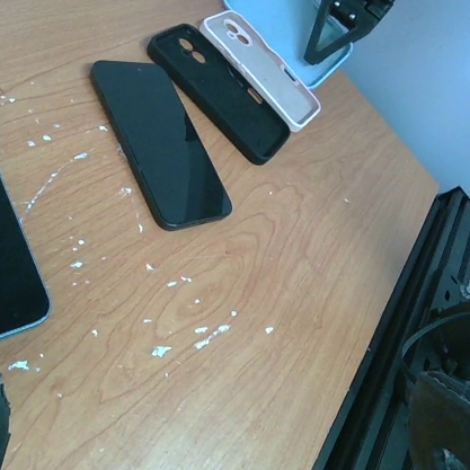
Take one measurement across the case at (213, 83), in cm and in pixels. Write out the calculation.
Physical size ≈ 15.3 cm
Opposite edges: (163, 32), (277, 150)
Size in the image = √((277 - 163)² + (150 - 32)²) = 164 px
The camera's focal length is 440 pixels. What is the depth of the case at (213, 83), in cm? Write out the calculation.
Depth = focal length · physical size / size in the image = 440 · 15.3 / 164 = 41.0 cm
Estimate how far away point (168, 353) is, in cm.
26.7
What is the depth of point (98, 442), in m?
0.22
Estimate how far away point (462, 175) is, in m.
0.64
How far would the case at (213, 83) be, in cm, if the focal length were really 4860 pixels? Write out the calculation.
Depth = focal length · physical size / size in the image = 4860 · 15.3 / 164 = 453.4 cm
